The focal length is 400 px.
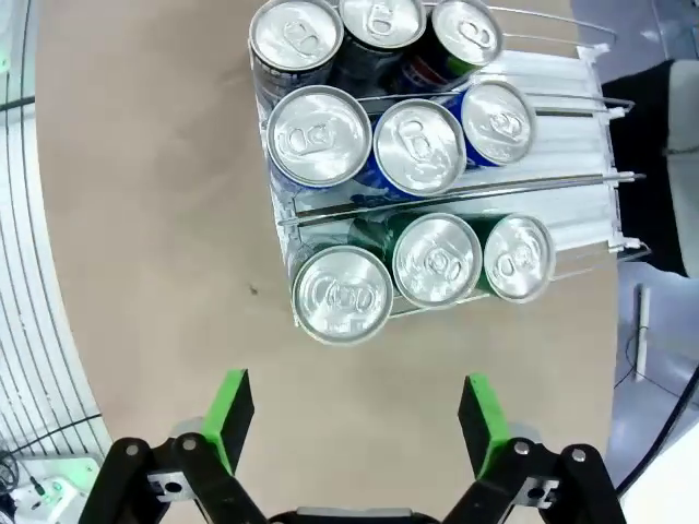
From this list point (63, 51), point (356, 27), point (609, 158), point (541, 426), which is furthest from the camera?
point (541, 426)

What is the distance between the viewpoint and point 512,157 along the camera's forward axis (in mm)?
206

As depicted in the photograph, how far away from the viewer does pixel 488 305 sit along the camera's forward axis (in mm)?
368

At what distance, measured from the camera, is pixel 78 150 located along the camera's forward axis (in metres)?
0.284

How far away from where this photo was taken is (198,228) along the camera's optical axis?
1.032ft

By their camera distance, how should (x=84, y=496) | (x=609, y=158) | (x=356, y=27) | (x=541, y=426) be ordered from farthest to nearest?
(x=84, y=496) > (x=541, y=426) > (x=609, y=158) > (x=356, y=27)

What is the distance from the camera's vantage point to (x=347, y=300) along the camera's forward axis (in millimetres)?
199

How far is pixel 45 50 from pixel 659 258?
0.816 meters

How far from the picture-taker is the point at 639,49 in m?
1.338

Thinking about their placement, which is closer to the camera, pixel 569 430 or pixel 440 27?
pixel 440 27

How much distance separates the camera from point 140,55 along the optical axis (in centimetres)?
28.1

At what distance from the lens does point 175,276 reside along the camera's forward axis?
317 millimetres

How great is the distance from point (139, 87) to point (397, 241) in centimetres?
27.1

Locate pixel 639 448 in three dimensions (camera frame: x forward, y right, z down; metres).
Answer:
(1.665, 1.695, 1.028)

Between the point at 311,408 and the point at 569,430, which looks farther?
the point at 569,430

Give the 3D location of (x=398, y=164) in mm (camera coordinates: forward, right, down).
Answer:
(194, 25, -55)

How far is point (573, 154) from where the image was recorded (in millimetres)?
359

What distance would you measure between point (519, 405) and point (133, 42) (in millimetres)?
543

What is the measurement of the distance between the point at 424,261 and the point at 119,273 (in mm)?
264

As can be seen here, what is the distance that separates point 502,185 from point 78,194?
39.6 centimetres

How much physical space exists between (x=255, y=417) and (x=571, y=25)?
0.554m

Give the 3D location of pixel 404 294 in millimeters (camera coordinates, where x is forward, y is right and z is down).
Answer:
(204, 29, 12)

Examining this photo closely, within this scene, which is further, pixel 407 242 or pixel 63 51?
pixel 63 51
